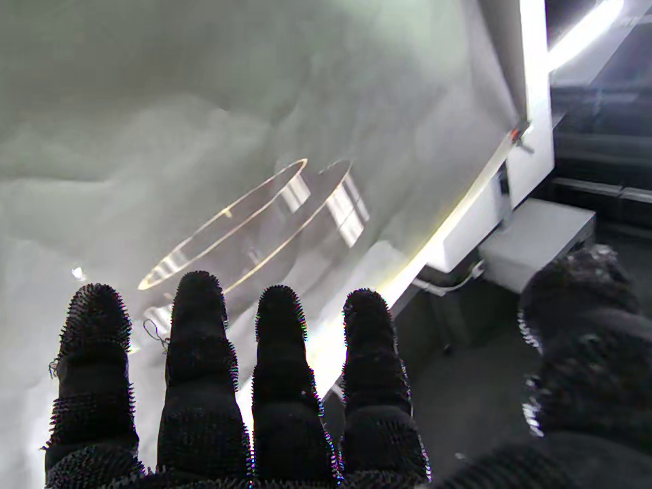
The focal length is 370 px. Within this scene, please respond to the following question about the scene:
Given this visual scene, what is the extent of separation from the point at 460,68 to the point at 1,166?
102.2 centimetres

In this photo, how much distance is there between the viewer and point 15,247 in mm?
430

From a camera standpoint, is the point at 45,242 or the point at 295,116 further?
the point at 295,116

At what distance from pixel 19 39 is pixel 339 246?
0.621 metres

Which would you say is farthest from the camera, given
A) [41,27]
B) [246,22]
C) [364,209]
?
[364,209]

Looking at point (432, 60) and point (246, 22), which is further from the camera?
point (432, 60)

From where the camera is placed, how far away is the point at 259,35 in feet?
2.082

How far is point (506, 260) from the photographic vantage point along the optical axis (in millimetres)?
2463

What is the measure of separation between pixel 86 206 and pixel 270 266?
1.084 ft

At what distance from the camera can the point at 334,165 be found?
0.773 metres

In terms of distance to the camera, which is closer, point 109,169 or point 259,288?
point 109,169

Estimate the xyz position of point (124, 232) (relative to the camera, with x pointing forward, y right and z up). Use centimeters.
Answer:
(52.7, -30.2, 1.8)

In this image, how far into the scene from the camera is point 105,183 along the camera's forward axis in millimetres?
492

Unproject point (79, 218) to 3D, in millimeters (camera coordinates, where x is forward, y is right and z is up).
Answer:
(477, -340, 36)

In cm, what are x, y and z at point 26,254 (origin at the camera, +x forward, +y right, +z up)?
(43.9, -38.9, -1.3)

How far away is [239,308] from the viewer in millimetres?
678

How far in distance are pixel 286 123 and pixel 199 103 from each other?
171mm

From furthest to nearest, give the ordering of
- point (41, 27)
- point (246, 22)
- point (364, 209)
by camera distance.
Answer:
point (364, 209) > point (246, 22) > point (41, 27)

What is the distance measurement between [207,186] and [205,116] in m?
0.111

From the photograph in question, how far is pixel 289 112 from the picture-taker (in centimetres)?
68.7

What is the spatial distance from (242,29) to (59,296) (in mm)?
509

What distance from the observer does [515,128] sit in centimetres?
125.6

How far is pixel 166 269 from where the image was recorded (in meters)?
0.587
